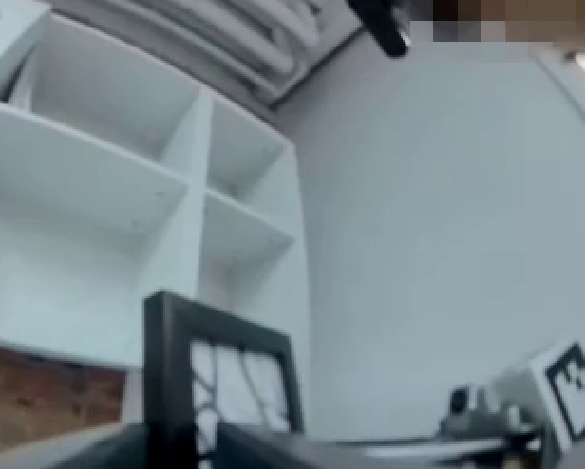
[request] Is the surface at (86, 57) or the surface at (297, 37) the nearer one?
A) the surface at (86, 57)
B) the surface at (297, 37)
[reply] A
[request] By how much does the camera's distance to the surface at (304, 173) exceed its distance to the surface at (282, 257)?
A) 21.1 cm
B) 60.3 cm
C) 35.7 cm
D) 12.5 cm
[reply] B
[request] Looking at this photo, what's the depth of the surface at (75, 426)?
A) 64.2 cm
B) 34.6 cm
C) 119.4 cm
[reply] B
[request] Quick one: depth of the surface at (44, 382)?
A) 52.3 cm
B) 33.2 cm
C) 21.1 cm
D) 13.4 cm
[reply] B
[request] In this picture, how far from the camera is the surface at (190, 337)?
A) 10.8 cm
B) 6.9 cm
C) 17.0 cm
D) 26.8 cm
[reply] A
